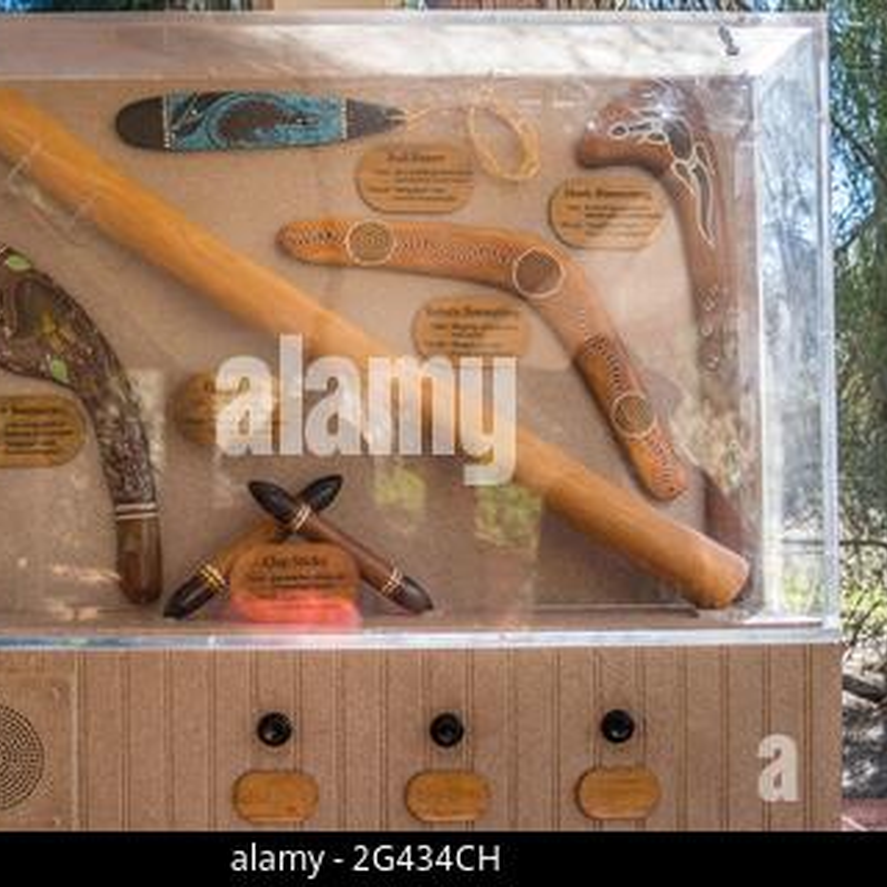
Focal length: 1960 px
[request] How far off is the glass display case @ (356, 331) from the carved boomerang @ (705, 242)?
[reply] Approximately 0.46 meters.
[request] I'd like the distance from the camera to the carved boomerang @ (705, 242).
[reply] Approximately 2.47 meters.
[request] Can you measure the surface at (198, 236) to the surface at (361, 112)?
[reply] Approximately 0.26 meters.
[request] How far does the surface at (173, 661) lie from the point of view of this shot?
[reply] Approximately 2.28 meters.
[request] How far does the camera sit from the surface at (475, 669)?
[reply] Approximately 2.29 meters.
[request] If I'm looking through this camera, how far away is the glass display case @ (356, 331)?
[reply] Approximately 2.41 meters.
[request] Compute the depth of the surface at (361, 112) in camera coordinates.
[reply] Approximately 2.44 meters.
